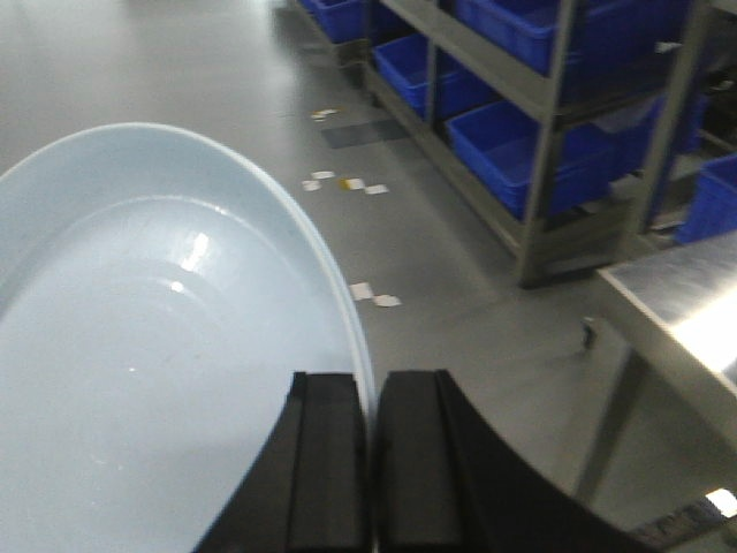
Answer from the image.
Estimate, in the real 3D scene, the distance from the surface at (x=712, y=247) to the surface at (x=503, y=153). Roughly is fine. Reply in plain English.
Measured in 3D, the distance from the surface at (x=712, y=247) to the surface at (x=503, y=153) is 5 feet.
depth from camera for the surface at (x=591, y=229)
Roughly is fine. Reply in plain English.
Along the camera's viewing axis, the surface at (x=591, y=229) is 5 feet out.
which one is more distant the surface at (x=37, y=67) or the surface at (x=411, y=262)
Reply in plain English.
Of the surface at (x=37, y=67) and the surface at (x=411, y=262), the more distant from the viewpoint is the surface at (x=37, y=67).
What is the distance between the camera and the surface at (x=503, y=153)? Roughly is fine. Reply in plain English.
Along the camera's viewing axis, the surface at (x=503, y=153) is 6 feet out.
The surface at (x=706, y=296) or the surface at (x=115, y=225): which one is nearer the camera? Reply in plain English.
Between the surface at (x=115, y=225) and the surface at (x=706, y=296), the nearer to the camera turns out to be the surface at (x=115, y=225).
